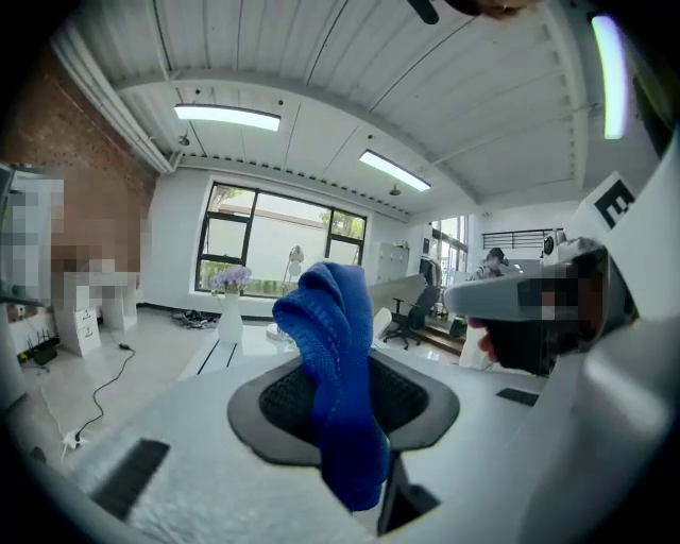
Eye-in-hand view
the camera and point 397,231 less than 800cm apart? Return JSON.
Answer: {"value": true}
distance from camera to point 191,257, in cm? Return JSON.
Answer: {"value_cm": 226.5}
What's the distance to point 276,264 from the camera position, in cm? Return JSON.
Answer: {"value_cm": 315.3}
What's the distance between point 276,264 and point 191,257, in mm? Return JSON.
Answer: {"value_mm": 1628}
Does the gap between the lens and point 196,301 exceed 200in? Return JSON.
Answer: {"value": false}
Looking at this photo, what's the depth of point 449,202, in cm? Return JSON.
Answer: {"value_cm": 295.0}
